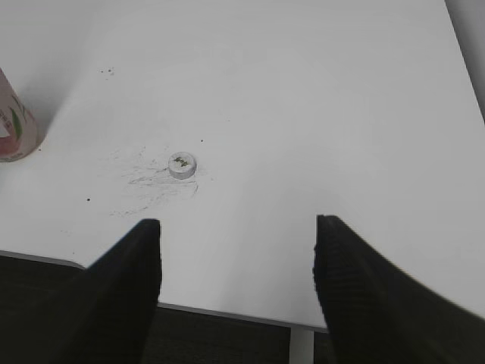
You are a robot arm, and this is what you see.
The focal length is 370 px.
Q1. What's the fingertip-to-target distance if the target is the bottle in centimetres?
A1. 36.0

Q2. Camera view: the white-grey cap left or right of the gripper?
A2. left

Q3. Question for the scene: gripper goes 50 centimetres ahead in its facing direction — is the white-grey cap still beyond it?
A3. Nope

